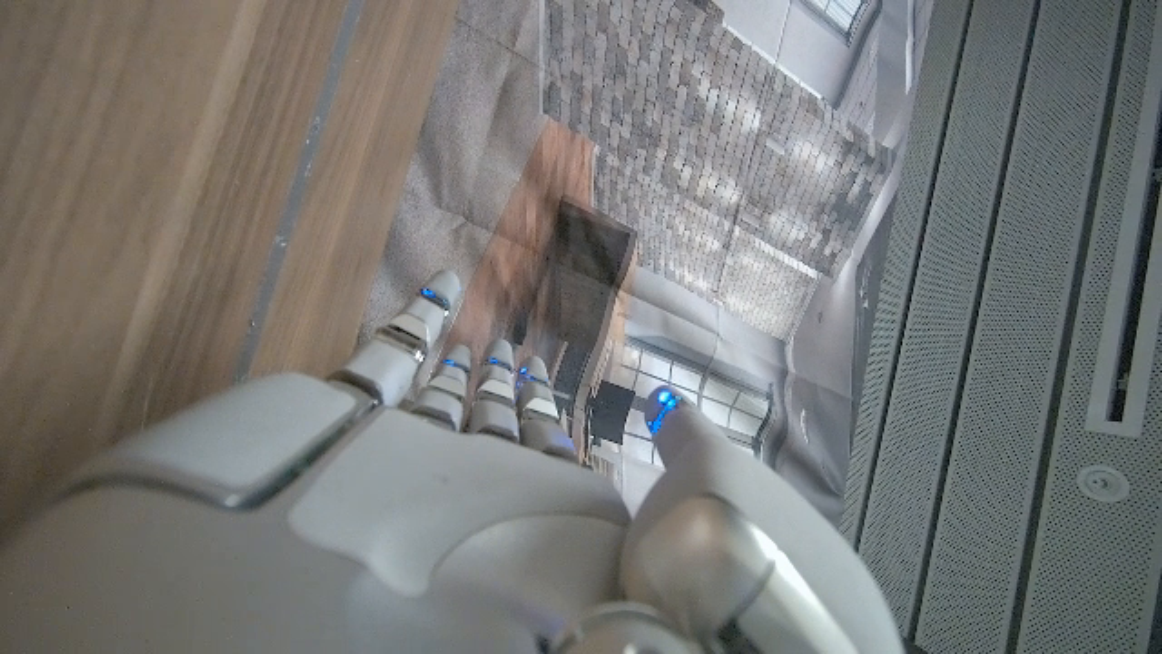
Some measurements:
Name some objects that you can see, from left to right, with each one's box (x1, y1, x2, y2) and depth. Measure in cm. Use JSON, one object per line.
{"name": "wooden panel", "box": [98, 0, 347, 434], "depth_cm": 16.7}
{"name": "wooden panel", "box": [251, 0, 458, 374], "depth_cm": 30.8}
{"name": "wooden panel", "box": [448, 120, 594, 358], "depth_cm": 54.0}
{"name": "window", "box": [610, 342, 770, 465], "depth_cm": 65.9}
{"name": "grey perforated metal panel", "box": [841, 0, 970, 543], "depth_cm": 144.1}
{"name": "grey perforated metal panel", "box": [861, 0, 1037, 634], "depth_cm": 129.3}
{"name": "grey perforated metal panel", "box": [915, 0, 1120, 652], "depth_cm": 110.9}

